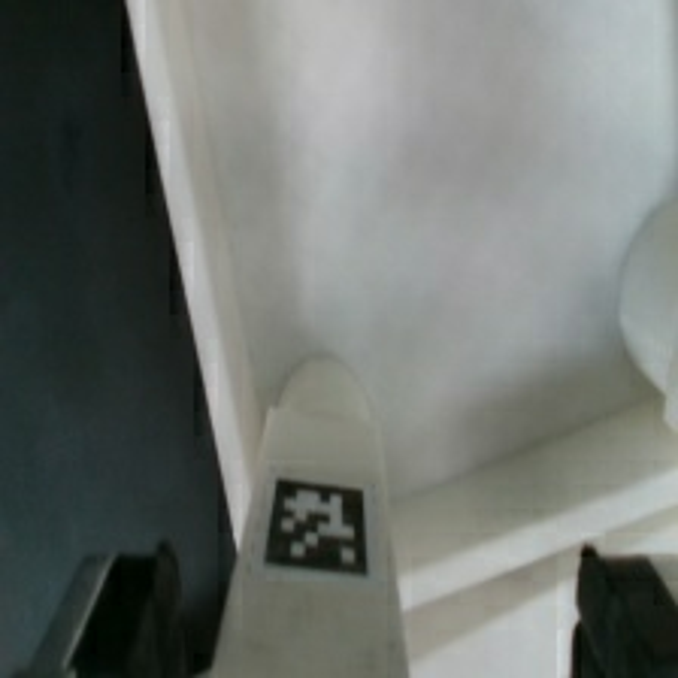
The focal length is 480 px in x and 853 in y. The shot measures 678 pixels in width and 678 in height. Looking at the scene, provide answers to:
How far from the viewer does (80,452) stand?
0.521 ft

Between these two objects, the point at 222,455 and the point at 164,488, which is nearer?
the point at 222,455

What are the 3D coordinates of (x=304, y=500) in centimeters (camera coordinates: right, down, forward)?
(-0.8, 1.9, 9.8)

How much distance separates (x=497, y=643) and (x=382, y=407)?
53 mm

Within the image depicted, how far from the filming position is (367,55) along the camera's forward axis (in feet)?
0.453

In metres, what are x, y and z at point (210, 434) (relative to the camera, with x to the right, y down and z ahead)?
(-0.044, 0.019, 0.158)

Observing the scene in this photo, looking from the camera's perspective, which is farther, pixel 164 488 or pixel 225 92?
pixel 164 488

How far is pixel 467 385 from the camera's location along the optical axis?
0.152 metres

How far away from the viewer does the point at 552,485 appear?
0.141m

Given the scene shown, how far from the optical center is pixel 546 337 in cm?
15.0

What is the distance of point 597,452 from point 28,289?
178 millimetres

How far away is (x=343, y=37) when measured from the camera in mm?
137

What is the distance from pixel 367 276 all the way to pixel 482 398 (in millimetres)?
43

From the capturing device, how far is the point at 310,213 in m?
0.144

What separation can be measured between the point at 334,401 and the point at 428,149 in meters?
0.050

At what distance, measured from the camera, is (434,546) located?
0.138m

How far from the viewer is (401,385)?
0.499ft

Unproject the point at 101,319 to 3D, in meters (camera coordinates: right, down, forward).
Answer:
(-0.077, -0.003, 0.152)

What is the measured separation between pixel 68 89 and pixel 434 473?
0.426 feet

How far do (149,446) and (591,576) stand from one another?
132 millimetres

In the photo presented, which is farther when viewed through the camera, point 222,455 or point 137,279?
point 137,279
